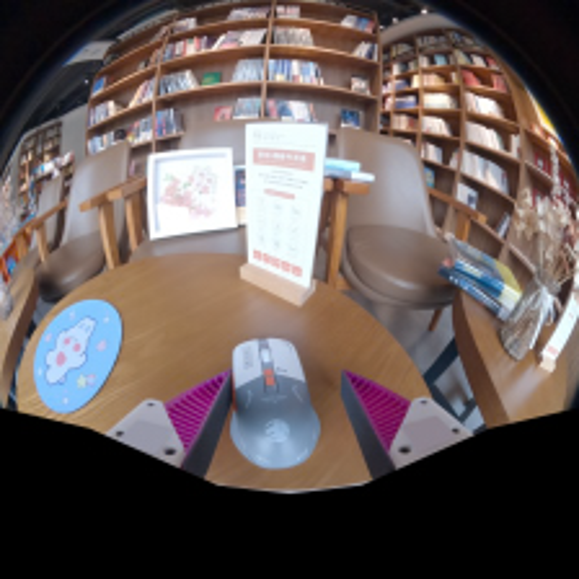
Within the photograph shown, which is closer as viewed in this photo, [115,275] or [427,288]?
[115,275]

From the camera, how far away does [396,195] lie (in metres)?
0.825

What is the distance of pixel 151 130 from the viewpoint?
1.189 meters

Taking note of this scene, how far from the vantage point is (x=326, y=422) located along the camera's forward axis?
0.562ft

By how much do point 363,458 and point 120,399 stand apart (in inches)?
9.25

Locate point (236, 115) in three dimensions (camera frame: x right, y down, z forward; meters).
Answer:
(-0.383, -1.250, 1.233)

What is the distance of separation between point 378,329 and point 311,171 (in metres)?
0.199

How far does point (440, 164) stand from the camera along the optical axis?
5.730 feet

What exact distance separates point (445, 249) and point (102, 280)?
3.485 ft

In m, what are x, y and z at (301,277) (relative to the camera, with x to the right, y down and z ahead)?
(0.015, -0.014, 0.286)

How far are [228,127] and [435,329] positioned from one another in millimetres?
1386

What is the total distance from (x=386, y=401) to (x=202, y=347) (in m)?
0.190

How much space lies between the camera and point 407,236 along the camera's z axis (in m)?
0.780

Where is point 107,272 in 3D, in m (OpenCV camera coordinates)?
(-0.339, -0.029, 0.315)

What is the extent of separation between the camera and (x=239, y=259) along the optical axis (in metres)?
0.368

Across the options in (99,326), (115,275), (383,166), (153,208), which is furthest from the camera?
(383,166)

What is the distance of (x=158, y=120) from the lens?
3.713 ft

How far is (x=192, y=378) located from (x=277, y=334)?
105 millimetres

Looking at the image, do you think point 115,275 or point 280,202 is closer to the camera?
point 280,202

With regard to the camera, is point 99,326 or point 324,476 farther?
point 99,326

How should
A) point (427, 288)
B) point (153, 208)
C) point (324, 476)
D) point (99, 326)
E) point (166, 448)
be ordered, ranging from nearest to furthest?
point (166, 448) → point (324, 476) → point (99, 326) → point (427, 288) → point (153, 208)

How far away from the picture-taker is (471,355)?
0.248 meters

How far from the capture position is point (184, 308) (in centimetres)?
26.9
